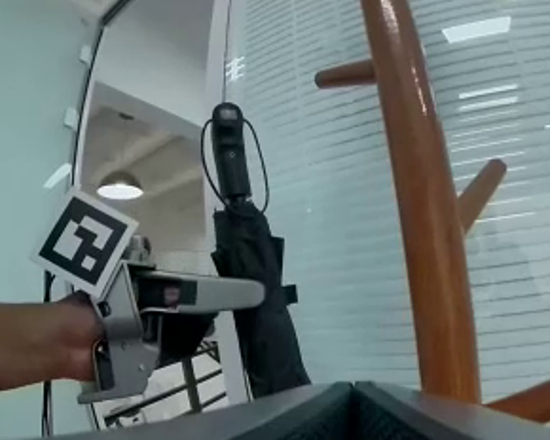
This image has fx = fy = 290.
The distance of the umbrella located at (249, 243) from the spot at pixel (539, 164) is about 37.3 cm.
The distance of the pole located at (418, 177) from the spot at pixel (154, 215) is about 415.0 cm.
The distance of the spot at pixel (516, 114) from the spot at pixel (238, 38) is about 57.3 cm.
